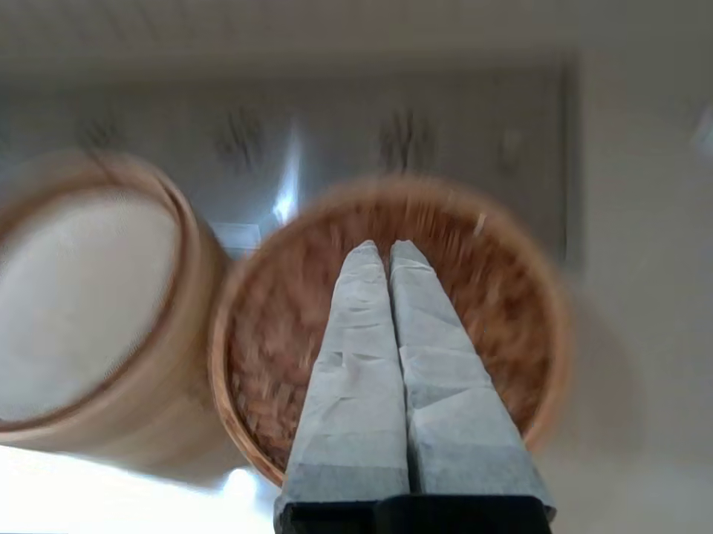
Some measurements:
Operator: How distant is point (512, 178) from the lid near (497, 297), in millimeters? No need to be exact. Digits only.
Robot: 255
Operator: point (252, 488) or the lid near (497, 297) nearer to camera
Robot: lid near (497, 297)
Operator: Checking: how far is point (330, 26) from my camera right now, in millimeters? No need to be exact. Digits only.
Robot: 720
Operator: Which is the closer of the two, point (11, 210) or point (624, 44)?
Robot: point (11, 210)
